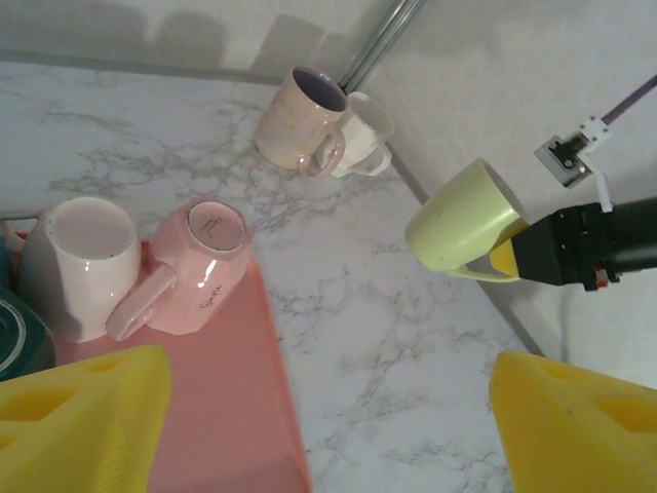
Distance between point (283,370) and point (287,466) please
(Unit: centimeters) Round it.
8cm
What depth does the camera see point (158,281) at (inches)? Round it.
11in
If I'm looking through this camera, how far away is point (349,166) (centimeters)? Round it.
60cm
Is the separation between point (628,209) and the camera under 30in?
yes
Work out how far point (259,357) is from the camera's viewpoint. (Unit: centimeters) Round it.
39cm
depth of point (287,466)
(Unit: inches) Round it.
14in
